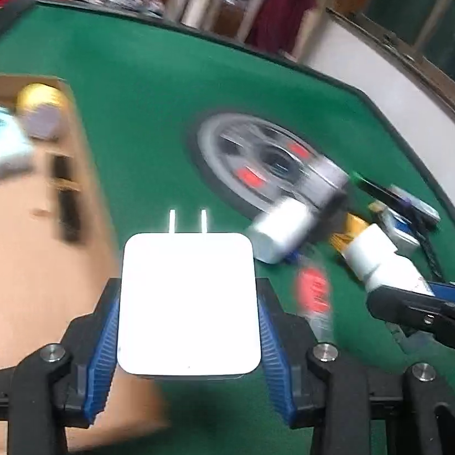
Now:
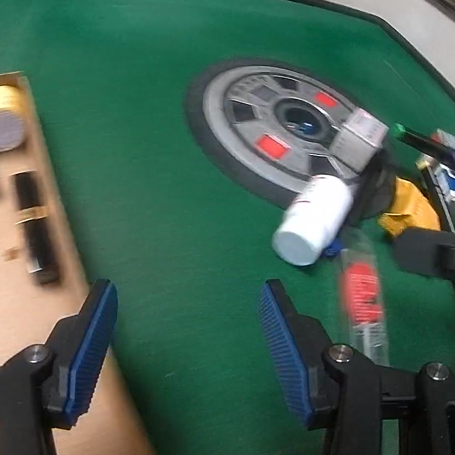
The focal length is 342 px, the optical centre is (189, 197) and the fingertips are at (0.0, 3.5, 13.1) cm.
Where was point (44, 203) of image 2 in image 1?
[77, 181]
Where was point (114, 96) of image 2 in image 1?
[128, 116]
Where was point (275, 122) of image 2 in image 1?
[255, 160]
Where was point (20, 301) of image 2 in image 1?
[47, 251]
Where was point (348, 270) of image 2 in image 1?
[303, 271]
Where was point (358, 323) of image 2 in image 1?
[311, 311]
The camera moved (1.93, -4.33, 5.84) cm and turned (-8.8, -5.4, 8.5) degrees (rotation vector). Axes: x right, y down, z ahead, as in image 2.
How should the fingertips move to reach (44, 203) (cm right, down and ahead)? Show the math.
In image 1: (77, 181)
Lens distortion: noticeable, but triangulation still works here
Corrected for the turn = (77, 181) rotated by (8.8, 5.4, -8.5) degrees = (105, 143)
Parallax in x = 105 − 44 = 61 px
Pixels from centre = 105 − 189 = -84 px
Depth = (focal length × move right − pixels from centre × move ahead) ÷ parallax = (342 × 1.93 − (-84) × 5.84) ÷ 61 = (660.06 − (-490.56)) ÷ 61 = 1150.62 ÷ 61 = 18.9 cm
Right of the camera ≈ -8.6 cm
Down from the camera ≈ 0.4 cm
From the fingertips = (right, down, depth) − fingertips = (-8.6, 0.4, 18.9) − (0.0, 3.5, 13.1) = (-8.6, -3.1, 5.8) cm
Would the fingertips close on that exact spot? no
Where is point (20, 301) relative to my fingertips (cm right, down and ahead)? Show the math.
In image 1: (47, 251)
Lens distortion: too large to triangulate
Estimated depth ≈ 16.5 cm
Right of the camera ≈ -9.3 cm
Down from the camera ≈ 5.7 cm
From the fingertips = (right, down, depth) − fingertips = (-9.3, 5.7, 16.5) − (0.0, 3.5, 13.1) = (-9.3, 2.2, 3.4) cm
Would the fingertips close on that exact spot? no
